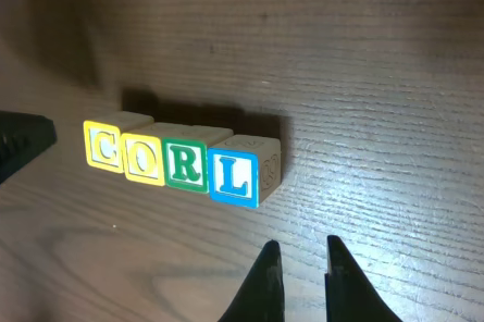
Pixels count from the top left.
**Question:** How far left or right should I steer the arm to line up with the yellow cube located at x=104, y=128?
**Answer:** Approximately 11.4 cm to the left.

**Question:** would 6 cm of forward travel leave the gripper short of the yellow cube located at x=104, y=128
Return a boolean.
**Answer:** true

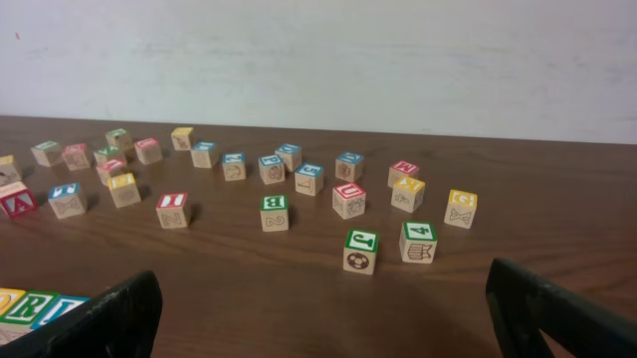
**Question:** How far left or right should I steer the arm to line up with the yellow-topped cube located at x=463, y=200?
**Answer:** Approximately 16.8 cm to the right.

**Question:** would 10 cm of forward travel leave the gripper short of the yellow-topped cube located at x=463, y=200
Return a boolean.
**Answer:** true

